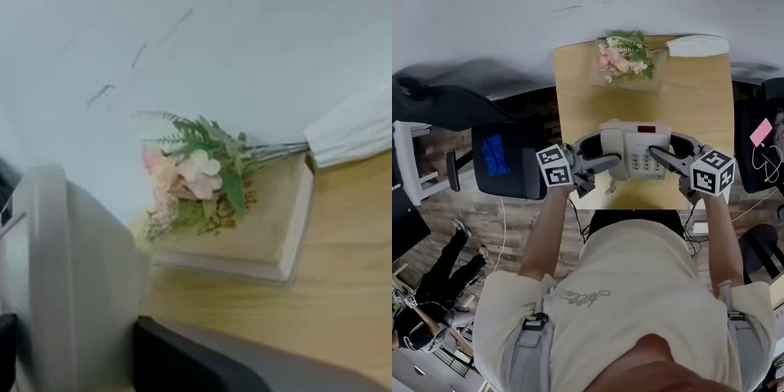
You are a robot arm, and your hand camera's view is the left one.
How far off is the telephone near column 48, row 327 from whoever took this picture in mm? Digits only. 60
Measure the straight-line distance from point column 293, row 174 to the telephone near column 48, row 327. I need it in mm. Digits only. 290
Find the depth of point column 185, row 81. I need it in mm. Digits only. 349
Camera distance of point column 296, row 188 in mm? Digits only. 279
